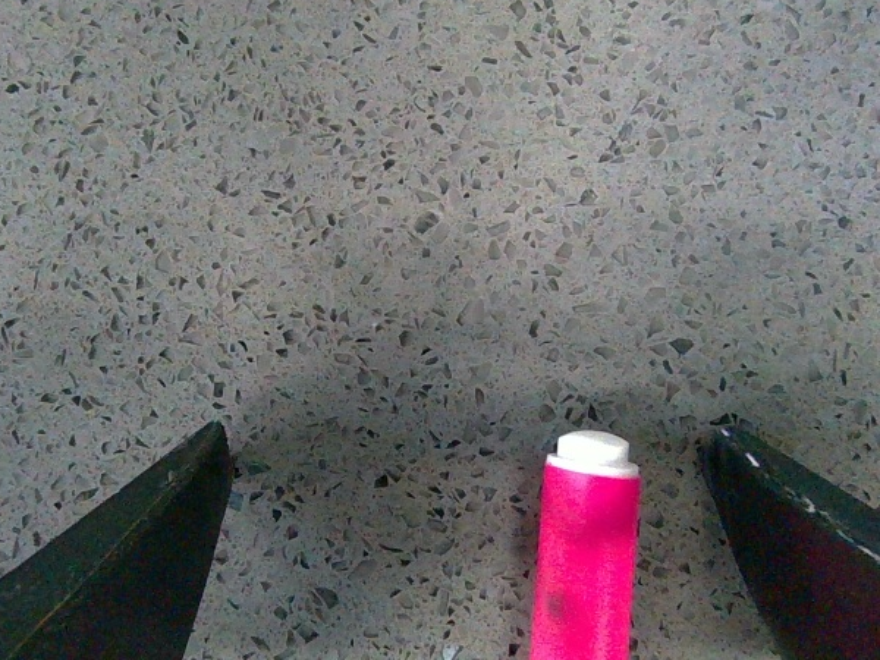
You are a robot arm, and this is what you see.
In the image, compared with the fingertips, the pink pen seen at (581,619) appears lower.
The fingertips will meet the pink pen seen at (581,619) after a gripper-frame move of 1.8 cm to the right, 1.6 cm down and 2.2 cm back.
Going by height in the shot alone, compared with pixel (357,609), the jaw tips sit higher.
